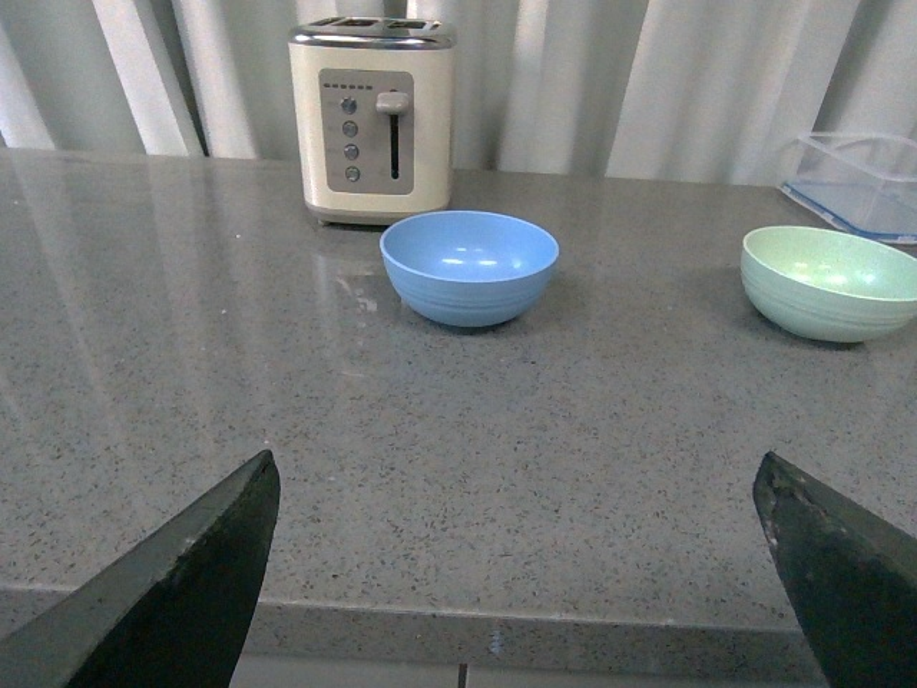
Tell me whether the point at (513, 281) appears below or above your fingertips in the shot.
The point at (513, 281) appears above the fingertips in the shot.
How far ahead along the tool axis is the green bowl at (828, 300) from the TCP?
Measured along the approach axis, the fingertips are short of the green bowl at (828, 300) by 27.7 cm.
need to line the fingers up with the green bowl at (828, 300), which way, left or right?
The side of the gripper that the green bowl at (828, 300) is on is the right.
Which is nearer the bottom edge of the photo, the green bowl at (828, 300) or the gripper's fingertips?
The gripper's fingertips are nearer the bottom of the photo than the green bowl at (828, 300).
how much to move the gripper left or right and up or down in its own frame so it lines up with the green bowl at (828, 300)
The alignment correction needed for the green bowl at (828, 300) in the gripper frame is 24.6 cm right and 9.4 cm down.
